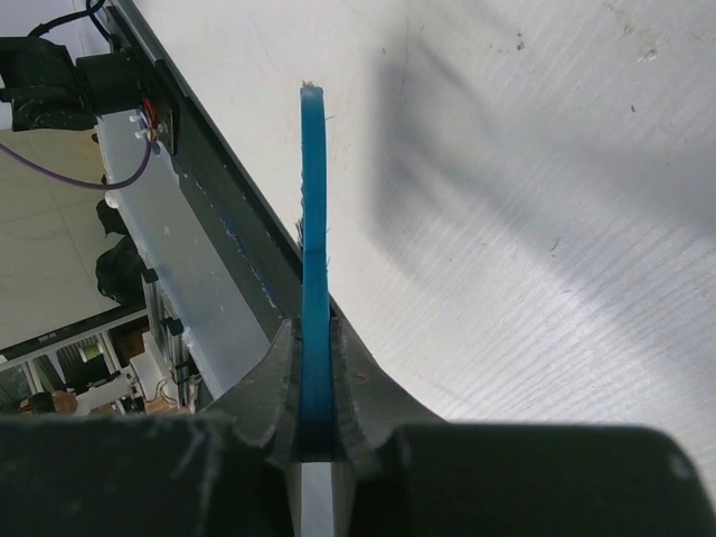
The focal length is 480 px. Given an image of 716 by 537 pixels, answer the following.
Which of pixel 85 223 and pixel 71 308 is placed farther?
pixel 85 223

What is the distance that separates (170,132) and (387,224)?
0.349m

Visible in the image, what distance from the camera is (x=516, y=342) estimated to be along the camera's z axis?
220 mm

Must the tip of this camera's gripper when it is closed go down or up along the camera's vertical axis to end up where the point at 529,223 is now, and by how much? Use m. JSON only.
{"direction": "up", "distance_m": 0.037}

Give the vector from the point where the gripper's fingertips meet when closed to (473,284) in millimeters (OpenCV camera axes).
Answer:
(65, -12, 80)

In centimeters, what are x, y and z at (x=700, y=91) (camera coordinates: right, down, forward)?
(9.1, -4.7, 13.6)

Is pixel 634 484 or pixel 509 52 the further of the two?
pixel 509 52

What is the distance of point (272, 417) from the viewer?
7.4cm

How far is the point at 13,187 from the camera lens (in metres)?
2.756

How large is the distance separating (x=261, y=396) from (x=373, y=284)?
215 millimetres

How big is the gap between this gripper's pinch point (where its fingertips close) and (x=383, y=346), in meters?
0.169

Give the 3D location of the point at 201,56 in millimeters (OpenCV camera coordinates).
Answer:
(-129, -175, 390)

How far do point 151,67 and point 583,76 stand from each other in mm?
473

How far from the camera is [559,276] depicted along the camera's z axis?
190mm

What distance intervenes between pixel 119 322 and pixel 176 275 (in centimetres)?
216.1

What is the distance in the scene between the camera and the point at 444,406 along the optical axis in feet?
0.919

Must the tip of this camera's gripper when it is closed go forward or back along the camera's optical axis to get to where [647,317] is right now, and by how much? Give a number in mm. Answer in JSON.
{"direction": "forward", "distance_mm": 20}

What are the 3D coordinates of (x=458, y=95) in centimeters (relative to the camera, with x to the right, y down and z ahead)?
(4.0, -7.0, 19.9)

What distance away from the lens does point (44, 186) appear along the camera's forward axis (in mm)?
2834

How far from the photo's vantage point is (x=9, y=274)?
2515 millimetres

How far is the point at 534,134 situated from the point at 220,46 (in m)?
0.271

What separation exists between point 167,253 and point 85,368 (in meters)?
2.339

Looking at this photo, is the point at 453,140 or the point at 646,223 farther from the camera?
the point at 453,140

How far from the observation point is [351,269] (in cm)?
31.2

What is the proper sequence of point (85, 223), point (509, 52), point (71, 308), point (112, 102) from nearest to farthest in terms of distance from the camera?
point (509, 52), point (112, 102), point (71, 308), point (85, 223)

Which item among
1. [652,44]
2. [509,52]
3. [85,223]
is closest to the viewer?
[652,44]

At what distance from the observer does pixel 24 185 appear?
2785 mm
